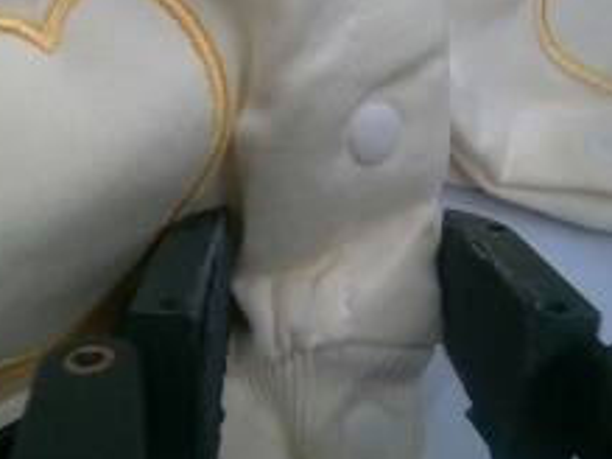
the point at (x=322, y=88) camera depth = 9 centimeters.
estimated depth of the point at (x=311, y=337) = 9 centimeters.
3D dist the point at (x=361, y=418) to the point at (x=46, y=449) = 5 centimeters.
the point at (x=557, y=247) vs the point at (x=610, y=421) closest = The point at (x=610, y=421).
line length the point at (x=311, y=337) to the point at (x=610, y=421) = 4 centimeters.
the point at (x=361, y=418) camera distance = 9 centimeters.
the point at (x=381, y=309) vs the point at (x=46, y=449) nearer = The point at (x=46, y=449).
